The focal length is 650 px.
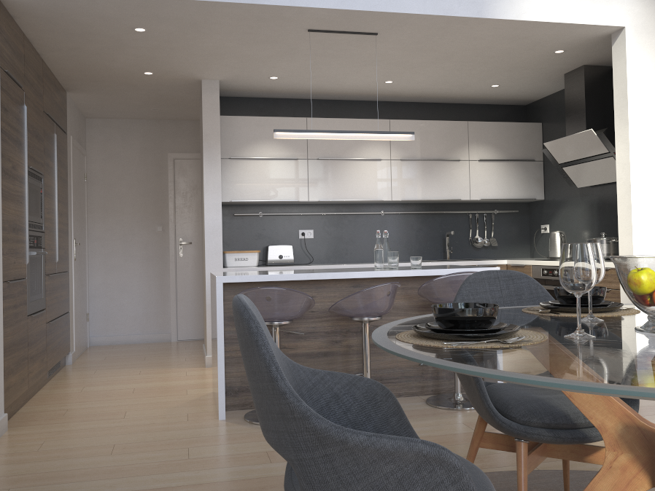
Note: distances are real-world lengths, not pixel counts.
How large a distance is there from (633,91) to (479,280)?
2738 millimetres

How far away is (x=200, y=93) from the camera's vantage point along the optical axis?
5889mm

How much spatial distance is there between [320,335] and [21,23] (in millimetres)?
2790

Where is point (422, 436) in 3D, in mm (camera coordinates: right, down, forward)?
(498, 1001, 3401)

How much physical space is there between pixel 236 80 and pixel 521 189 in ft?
10.0

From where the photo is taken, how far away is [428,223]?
22.0 ft

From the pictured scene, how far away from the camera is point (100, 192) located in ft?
23.4

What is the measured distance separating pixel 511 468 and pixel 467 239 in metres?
4.09

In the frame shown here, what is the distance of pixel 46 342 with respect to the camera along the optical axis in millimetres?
4888

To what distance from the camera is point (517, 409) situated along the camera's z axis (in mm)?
2089

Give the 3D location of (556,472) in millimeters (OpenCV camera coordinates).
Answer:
(987, 977, 2795)

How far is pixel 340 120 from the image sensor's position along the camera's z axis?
6169 millimetres

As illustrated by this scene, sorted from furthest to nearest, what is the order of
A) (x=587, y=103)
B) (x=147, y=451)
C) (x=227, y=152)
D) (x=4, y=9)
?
1. (x=227, y=152)
2. (x=587, y=103)
3. (x=4, y=9)
4. (x=147, y=451)

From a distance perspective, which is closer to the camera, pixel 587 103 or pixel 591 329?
pixel 591 329

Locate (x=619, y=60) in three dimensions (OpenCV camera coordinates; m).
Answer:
(2.07, -1.31, 4.55)

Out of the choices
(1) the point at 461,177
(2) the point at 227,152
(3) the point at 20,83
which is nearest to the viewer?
(3) the point at 20,83

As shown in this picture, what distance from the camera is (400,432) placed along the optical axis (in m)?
1.79

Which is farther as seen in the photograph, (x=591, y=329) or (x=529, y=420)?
(x=529, y=420)

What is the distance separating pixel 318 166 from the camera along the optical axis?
612 cm

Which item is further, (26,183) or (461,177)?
(461,177)

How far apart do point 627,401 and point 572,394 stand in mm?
652

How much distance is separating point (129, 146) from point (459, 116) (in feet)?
11.9

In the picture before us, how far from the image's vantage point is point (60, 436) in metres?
3.58
